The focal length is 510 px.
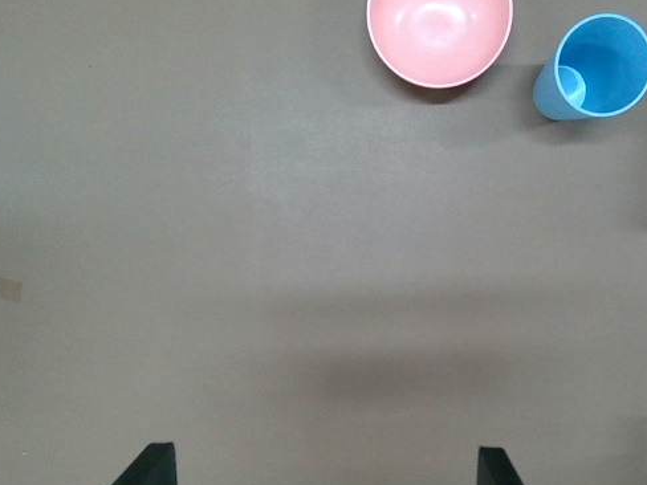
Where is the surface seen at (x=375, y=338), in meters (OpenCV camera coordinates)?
(0.058, 0.106, 0.557)

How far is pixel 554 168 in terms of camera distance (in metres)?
0.53

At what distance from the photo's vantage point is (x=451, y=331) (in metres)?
0.55

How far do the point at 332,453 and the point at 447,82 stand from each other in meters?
0.42

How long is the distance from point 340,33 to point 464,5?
0.418ft

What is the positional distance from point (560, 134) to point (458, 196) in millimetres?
124

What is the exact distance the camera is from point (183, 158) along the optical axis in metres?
0.57

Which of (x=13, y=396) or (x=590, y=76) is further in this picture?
(x=13, y=396)

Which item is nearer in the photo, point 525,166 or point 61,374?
point 525,166

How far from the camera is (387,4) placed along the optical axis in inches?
19.87

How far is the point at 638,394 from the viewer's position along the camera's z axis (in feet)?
1.74

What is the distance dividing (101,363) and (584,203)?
0.56m

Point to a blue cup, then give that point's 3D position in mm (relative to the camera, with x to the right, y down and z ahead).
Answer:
(594, 69), at (265, -169, 488)

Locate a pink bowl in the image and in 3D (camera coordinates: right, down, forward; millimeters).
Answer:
(438, 16), at (115, -225, 515)

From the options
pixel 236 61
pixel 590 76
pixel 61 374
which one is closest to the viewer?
pixel 590 76

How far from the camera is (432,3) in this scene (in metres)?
0.51

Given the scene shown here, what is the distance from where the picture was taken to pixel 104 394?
0.59 m

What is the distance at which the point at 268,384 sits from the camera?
0.57m

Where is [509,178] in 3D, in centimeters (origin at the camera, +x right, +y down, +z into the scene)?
(19.7, -6.8, 53.2)
